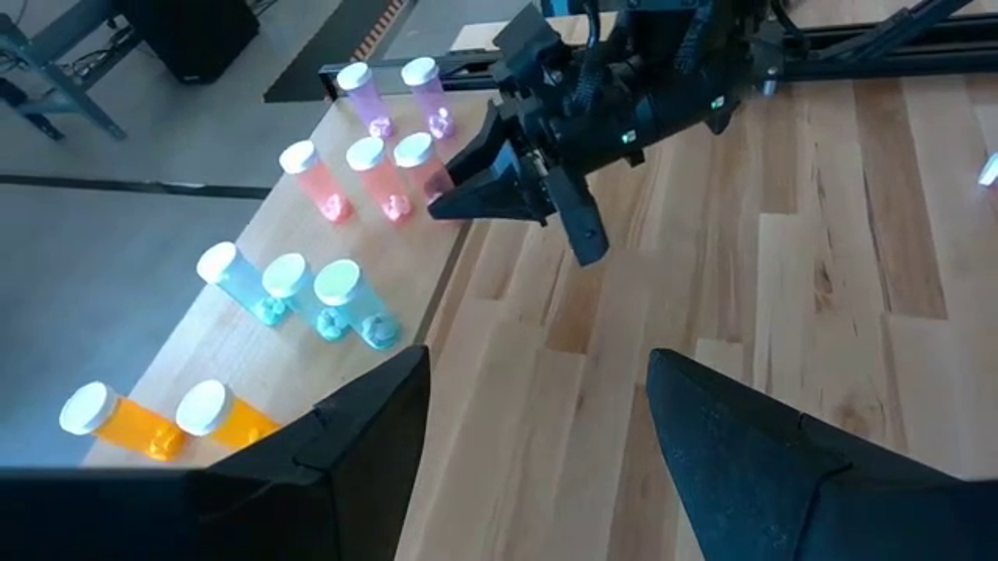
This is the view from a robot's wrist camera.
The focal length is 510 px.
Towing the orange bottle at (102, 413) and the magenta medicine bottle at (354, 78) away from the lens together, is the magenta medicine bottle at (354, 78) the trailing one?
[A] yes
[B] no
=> [B]
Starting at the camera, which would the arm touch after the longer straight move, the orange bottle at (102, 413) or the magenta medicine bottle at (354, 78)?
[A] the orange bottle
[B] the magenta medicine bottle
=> [B]
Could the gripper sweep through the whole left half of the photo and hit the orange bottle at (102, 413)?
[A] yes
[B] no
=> [A]
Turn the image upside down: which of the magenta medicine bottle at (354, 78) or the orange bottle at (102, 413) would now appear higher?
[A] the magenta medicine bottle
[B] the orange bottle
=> [B]
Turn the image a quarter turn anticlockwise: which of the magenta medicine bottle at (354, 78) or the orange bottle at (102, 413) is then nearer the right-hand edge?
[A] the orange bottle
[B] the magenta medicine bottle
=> [A]
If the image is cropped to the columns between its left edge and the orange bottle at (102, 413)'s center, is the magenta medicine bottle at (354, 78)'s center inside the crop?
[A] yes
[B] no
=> [B]
